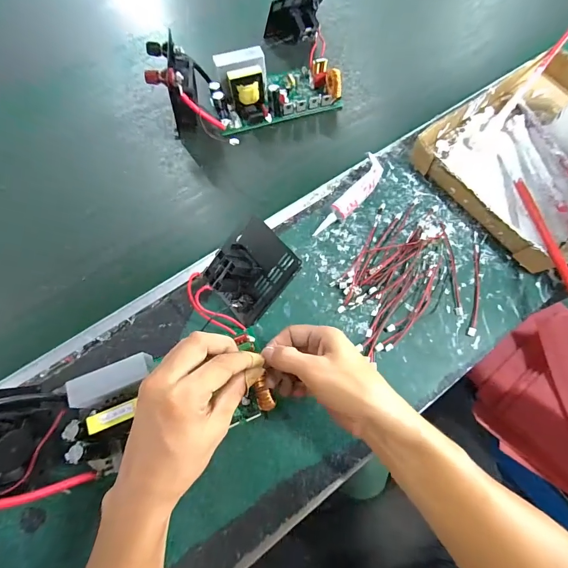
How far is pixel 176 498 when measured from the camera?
249 millimetres

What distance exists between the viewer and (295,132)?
0.50 m

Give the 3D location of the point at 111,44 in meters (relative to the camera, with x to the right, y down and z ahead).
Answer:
(-0.586, -0.822, 1.196)

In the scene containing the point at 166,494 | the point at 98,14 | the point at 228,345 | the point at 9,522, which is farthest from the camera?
the point at 98,14

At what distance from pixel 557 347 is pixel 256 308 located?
0.83m

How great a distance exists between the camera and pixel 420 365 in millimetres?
362

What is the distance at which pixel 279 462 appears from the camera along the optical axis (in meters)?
0.34

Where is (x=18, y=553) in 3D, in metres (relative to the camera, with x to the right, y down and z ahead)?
(-0.242, 0.248, 0.325)

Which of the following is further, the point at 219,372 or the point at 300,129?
the point at 300,129

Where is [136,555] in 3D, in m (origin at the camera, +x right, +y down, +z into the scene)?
(-0.101, 0.187, 0.238)

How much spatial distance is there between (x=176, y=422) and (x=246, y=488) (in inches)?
5.75

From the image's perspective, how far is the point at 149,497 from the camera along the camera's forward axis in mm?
239

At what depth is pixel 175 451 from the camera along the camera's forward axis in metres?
0.24

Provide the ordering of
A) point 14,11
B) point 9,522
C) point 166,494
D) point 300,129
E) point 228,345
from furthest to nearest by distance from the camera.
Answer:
point 14,11
point 300,129
point 9,522
point 228,345
point 166,494

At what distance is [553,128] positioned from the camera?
474mm

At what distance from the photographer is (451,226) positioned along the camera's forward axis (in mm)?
420

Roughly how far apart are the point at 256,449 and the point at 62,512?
0.18 m

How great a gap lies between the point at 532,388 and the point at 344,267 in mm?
703

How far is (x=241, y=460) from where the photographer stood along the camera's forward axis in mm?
340

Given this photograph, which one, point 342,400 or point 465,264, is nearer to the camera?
point 342,400

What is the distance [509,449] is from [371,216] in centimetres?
66.0

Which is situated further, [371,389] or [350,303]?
[350,303]

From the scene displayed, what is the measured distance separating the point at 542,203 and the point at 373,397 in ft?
1.27
